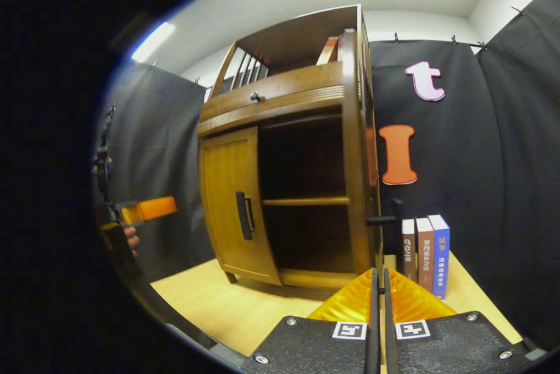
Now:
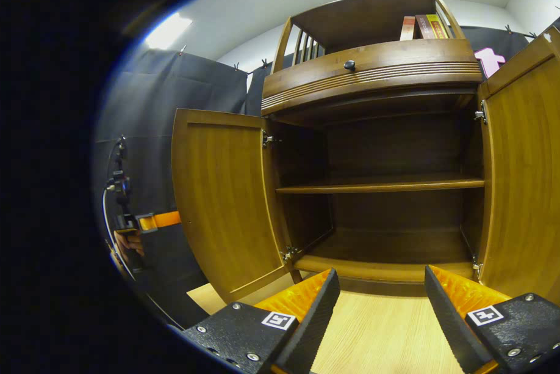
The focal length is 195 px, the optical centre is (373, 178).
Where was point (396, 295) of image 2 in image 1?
[308, 298]
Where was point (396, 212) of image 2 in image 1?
[319, 223]
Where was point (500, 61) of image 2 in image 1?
[433, 74]
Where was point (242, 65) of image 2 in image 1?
[202, 80]
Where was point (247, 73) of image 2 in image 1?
[206, 88]
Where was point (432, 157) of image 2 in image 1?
hidden
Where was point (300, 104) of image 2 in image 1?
[222, 129]
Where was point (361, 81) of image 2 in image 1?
[262, 110]
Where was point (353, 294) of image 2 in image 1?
[273, 294]
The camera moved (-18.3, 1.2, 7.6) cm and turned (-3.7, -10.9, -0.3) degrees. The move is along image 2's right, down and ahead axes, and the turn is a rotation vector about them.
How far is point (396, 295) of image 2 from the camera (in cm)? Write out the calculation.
In image 1: (308, 298)
Lens distortion: too large to triangulate
Estimated depth ≈ 49.1 cm
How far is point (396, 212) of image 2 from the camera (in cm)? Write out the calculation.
In image 1: (319, 223)
Lens distortion: too large to triangulate
Estimated depth ≈ 83.5 cm
